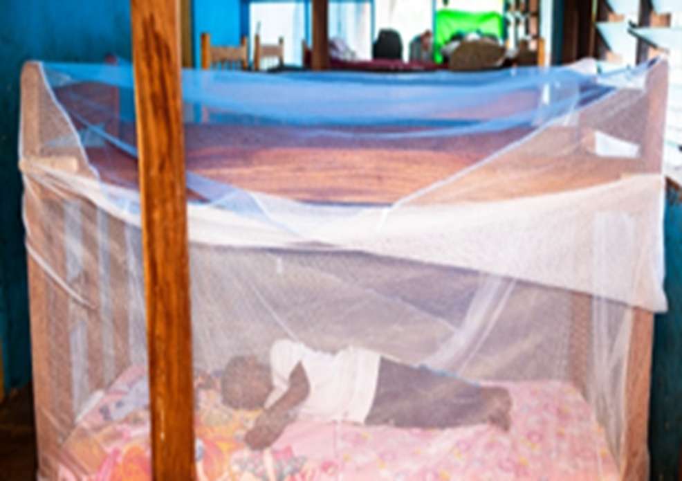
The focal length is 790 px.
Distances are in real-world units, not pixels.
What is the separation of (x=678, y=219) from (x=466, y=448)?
755 millimetres

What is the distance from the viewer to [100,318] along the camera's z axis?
5.76 feet

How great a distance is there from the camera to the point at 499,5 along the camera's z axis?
924 cm

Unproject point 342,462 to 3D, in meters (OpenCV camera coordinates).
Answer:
(0.00, 0.49, 1.73)

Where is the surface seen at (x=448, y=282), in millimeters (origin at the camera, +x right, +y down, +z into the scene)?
(224, 88, 1641)

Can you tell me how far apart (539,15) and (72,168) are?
15.3 feet

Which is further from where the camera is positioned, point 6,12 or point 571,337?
point 6,12

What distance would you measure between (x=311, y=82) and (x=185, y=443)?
2.63 feet

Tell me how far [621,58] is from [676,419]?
2.07 meters

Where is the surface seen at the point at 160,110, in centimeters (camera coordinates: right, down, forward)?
(-34, -25, 149)

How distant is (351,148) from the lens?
161cm

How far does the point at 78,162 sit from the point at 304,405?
0.71 meters

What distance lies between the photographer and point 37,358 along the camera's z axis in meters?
1.81

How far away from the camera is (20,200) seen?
2.75 metres

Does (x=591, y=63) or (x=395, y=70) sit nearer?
(x=591, y=63)

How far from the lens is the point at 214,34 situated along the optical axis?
7.39 m

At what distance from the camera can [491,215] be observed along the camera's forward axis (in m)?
1.57

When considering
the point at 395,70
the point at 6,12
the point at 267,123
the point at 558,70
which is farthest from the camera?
the point at 395,70

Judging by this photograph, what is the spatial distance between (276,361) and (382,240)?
0.35 m

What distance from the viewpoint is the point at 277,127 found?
1630 millimetres

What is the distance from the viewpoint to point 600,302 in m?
1.69

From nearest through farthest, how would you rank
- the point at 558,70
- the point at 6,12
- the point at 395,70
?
the point at 558,70 < the point at 6,12 < the point at 395,70

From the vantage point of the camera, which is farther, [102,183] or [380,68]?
[380,68]
